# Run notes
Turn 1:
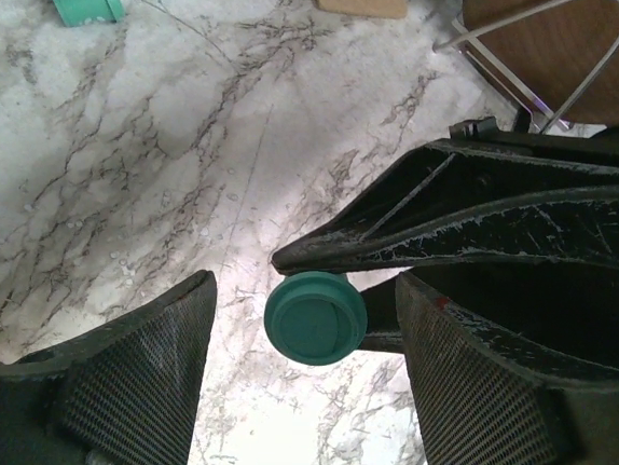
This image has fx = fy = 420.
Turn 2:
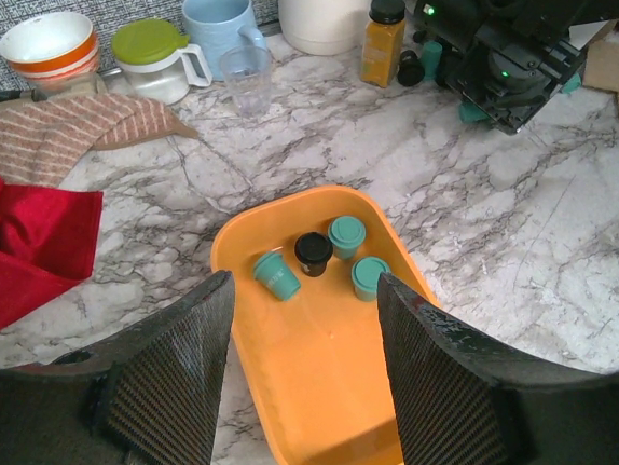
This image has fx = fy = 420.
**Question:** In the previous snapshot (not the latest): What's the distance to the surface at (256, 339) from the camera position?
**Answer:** From where the picture was taken, the surface at (256, 339) is about 12.6 in away.

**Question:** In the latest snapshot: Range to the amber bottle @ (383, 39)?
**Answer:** The camera depth at the amber bottle @ (383, 39) is 20.4 in.

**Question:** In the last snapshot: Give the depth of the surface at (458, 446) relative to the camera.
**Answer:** The depth of the surface at (458, 446) is 2.6 in.

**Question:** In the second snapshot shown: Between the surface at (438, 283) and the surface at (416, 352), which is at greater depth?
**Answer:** As for the surface at (438, 283) and the surface at (416, 352), the farther away is the surface at (438, 283).

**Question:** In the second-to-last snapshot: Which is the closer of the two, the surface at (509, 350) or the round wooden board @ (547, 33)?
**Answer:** Between the surface at (509, 350) and the round wooden board @ (547, 33), the one that comes first in depth is the surface at (509, 350).

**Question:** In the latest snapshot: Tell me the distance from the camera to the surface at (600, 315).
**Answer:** As far as I can tell, the surface at (600, 315) is 15.9 in from the camera.

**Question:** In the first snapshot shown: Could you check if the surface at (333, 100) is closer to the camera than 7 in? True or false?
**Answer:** false

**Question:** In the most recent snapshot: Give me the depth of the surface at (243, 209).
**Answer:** The surface at (243, 209) is at a depth of 18.7 in.

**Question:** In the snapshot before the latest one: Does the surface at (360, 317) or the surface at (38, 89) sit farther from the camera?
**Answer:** Comparing the surface at (360, 317) with the surface at (38, 89), the object at greater depth is the surface at (38, 89).

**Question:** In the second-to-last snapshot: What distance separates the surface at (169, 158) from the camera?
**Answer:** Looking through the camera, the surface at (169, 158) is about 12.9 in away.

